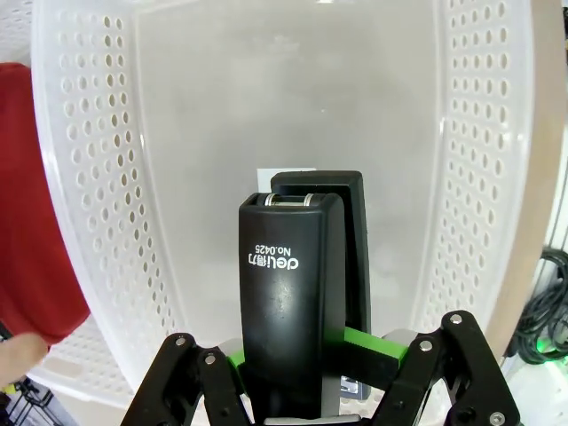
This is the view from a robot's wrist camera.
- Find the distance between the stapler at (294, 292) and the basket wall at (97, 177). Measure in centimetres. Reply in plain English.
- Estimated: 13.0 cm.
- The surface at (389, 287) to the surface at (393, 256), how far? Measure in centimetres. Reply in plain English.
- Roughly 2.5 cm in a straight line.
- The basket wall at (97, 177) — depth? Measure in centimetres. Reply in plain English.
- It's roughly 15.3 cm from the lens.
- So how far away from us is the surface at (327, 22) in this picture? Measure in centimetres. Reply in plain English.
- I'd estimate 15.5 cm.
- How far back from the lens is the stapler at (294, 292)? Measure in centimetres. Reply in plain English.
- 8.7 cm, roughly.
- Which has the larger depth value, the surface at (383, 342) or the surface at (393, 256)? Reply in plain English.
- Probably the surface at (393, 256).
